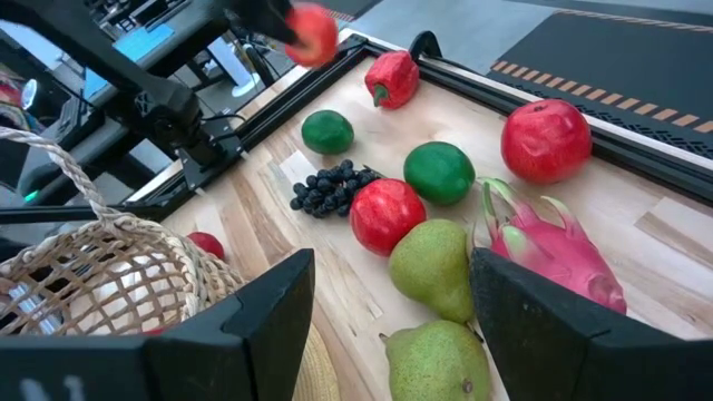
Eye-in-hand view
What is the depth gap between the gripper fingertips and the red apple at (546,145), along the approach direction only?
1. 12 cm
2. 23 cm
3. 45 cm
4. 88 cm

2.

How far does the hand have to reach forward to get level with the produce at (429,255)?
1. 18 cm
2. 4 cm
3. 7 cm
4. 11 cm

1.

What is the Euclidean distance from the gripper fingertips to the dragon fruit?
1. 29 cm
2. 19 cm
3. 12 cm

2.

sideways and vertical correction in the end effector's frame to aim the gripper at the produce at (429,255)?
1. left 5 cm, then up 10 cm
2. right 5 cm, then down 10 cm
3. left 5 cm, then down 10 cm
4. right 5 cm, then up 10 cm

2.

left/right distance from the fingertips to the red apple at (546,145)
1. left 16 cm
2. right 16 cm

2.

